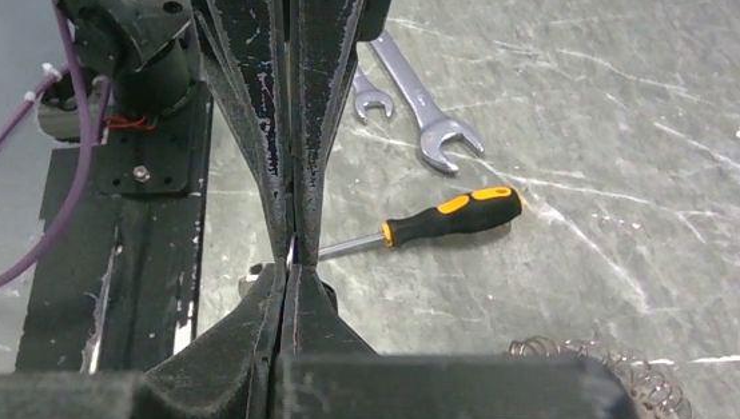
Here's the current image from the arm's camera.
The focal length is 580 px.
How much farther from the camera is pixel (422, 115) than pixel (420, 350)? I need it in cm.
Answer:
about 8.9 cm
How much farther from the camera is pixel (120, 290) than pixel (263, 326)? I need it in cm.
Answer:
about 29.7 cm
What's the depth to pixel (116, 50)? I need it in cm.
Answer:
about 36.5 cm
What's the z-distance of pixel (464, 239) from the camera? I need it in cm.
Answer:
about 43.6 cm
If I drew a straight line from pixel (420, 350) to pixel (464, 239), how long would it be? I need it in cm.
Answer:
about 9.1 cm
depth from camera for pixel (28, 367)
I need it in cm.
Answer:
about 36.6 cm
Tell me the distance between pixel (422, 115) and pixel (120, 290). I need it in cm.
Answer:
about 27.1 cm
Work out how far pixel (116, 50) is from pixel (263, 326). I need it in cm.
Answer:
about 32.9 cm
